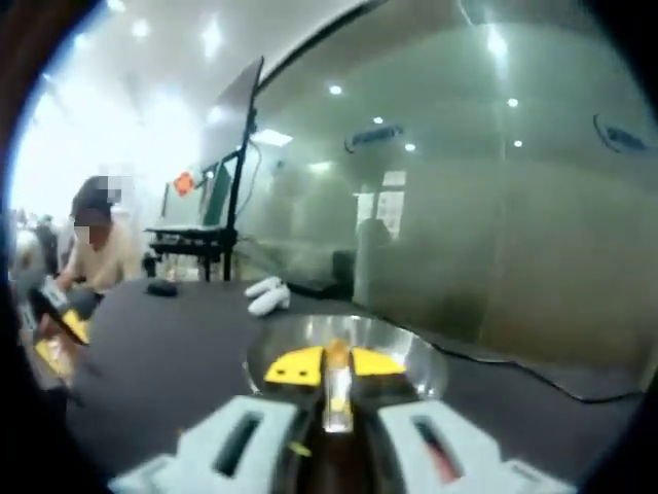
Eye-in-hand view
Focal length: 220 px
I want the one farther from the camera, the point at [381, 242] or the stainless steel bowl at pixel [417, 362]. point at [381, 242]
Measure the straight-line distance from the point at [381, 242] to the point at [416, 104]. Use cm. 43
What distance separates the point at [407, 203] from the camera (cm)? 55
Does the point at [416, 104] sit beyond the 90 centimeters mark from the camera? No
